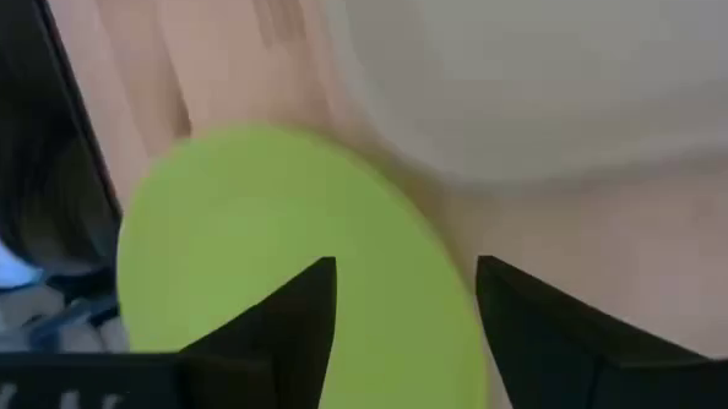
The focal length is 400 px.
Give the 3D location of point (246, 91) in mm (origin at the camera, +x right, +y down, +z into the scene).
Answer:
(-56, -54, 189)

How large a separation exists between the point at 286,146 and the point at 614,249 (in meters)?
0.137

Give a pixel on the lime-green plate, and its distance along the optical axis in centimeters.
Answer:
(269, 240), 19.7 centimeters

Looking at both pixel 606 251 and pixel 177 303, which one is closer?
pixel 606 251

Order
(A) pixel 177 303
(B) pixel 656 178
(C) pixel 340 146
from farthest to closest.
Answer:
(A) pixel 177 303
(C) pixel 340 146
(B) pixel 656 178

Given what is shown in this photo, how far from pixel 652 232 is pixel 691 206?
0.013 meters

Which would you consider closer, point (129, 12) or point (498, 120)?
point (498, 120)

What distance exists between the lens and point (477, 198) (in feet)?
0.481

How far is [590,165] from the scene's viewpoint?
12.9 centimetres

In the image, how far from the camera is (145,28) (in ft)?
0.705

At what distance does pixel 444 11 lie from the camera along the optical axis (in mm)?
143

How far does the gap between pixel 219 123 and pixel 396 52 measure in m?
0.099

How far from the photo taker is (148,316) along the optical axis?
25.1 centimetres

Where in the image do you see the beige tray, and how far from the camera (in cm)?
[525,80], 13.5 cm

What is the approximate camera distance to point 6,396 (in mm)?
36

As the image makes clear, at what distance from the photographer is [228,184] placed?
201 mm

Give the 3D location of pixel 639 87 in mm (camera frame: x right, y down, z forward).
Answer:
(86, -37, 121)

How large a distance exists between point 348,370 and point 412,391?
1.26 inches

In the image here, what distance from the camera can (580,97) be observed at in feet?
0.422
